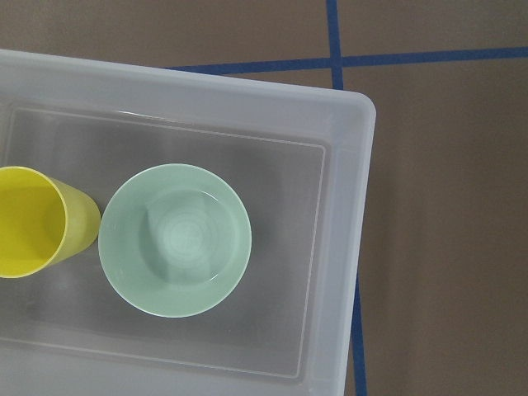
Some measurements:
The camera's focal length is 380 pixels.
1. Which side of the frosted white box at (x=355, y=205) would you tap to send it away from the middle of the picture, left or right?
Left
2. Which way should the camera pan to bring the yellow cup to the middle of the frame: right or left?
Left
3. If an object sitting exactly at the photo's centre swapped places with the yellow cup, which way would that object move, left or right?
Left
